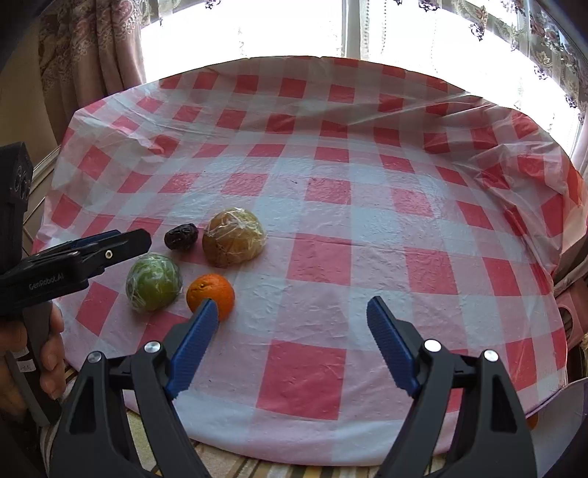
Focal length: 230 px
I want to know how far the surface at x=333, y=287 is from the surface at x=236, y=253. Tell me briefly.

Just about 88mm.

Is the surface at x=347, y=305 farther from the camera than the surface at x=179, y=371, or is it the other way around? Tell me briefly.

The surface at x=347, y=305, I'd say.

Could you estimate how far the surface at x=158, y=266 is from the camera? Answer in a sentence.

The surface at x=158, y=266 sits about 172mm away.

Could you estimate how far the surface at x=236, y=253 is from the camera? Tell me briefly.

196mm.

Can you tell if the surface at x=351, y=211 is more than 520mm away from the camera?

no

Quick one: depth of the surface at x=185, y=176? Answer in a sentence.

The camera is 327mm from the surface at x=185, y=176.

